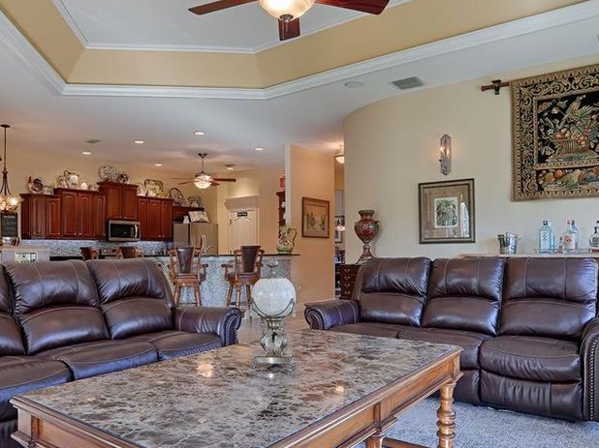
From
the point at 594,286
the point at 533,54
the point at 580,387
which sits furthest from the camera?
the point at 533,54

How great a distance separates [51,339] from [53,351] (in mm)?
143

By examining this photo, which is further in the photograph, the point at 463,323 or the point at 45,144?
the point at 45,144

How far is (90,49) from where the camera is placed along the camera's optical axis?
5441 millimetres

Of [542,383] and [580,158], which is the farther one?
[580,158]

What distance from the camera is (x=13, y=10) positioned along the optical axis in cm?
403

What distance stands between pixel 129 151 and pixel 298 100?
4.38m

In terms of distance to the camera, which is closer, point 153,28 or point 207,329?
point 207,329

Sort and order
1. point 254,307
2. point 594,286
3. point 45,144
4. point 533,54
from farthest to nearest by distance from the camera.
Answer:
1. point 45,144
2. point 533,54
3. point 594,286
4. point 254,307

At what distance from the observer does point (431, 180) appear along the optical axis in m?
5.98

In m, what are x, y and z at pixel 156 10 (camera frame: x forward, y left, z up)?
(4.69, 1.40, 2.07)

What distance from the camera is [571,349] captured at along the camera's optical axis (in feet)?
9.71

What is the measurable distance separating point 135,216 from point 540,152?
824cm

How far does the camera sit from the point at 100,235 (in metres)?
9.79

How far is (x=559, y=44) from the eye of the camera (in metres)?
4.73

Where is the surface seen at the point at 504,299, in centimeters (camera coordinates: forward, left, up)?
(362, -152, -57)

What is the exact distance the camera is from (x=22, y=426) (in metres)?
1.48

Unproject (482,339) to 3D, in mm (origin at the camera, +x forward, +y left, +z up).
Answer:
(3257, -1232, -786)

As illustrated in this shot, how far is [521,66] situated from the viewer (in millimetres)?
5276

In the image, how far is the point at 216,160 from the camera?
1006 centimetres

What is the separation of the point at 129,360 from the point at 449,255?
4.17m

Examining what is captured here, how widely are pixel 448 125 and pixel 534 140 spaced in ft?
3.21

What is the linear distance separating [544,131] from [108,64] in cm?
490
